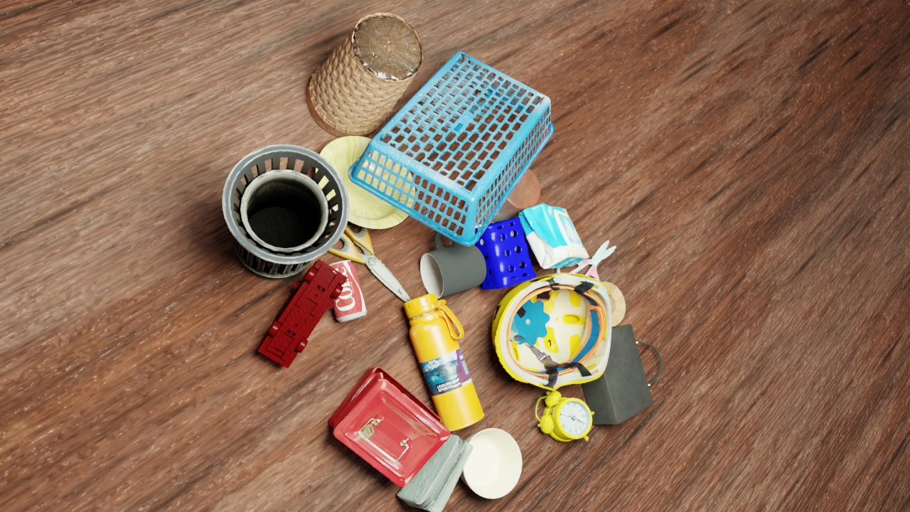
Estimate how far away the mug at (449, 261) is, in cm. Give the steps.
Edge pixels: (420, 265), (486, 265)
True span across the line of sight ≈ 11.9 cm
Span in pixels = 486 - 420 = 66 px
Focal length ≈ 650 px
Distance = focal length × true span / span in pixels = 650 × 11.9 / 66 = 117.2 cm
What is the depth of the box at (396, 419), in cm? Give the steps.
Edge pixels: (349, 392), (428, 460)
True span across the line of sight ≈ 17.1 cm
Span in pixels = √((428 - 349)² + (460 - 392)²) = 104 px
Distance = focal length × true span / span in pixels = 650 × 17.1 / 104 = 106.9 cm
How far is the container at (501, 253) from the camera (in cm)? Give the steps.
Edge pixels: (493, 222), (510, 286)
True span across the line of sight ≈ 12.1 cm
Span in pixels = √((510 - 493)² + (286 - 222)²) = 66 px
Distance = focal length × true span / span in pixels = 650 × 12.1 / 66 = 119.2 cm
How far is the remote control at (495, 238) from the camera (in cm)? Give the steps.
Edge pixels: (473, 244), (523, 244)
True span across the line of sight ≈ 9.5 cm
Span in pixels = 523 - 473 = 50 px
Distance = focal length × true span / span in pixels = 650 × 9.5 / 50 = 123.5 cm
